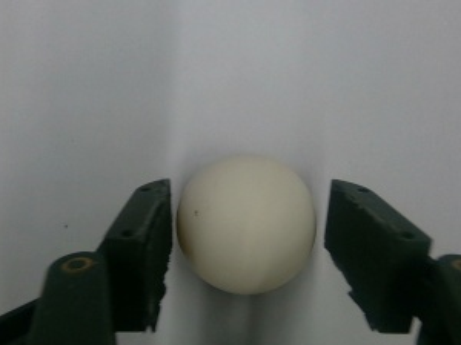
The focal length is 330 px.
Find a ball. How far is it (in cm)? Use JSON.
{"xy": [246, 224], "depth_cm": 7.2}
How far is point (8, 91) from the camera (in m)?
0.122
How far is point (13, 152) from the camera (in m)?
0.121
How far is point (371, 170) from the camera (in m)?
0.118
